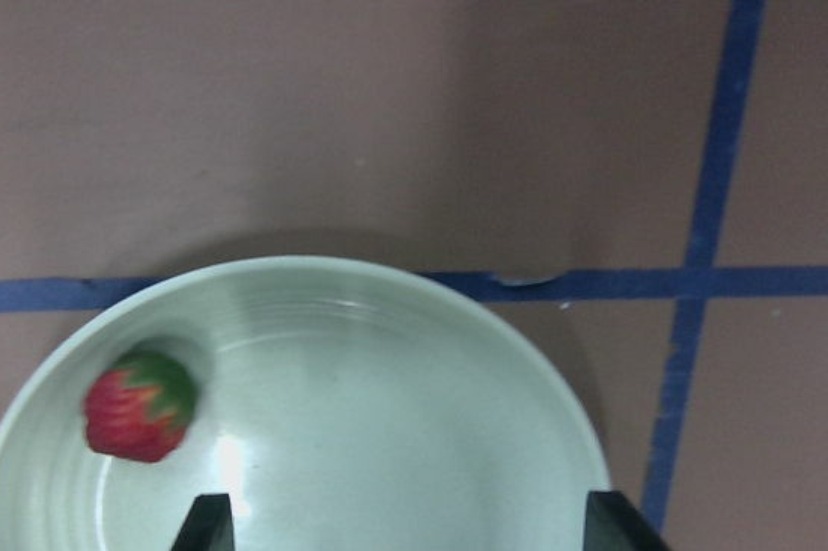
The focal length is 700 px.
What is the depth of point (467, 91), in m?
0.196
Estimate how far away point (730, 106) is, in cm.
20.0
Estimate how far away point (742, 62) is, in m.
0.196
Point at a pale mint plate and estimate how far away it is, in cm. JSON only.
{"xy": [404, 458], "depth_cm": 23.1}
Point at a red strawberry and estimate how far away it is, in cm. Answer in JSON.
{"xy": [140, 405], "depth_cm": 19.9}
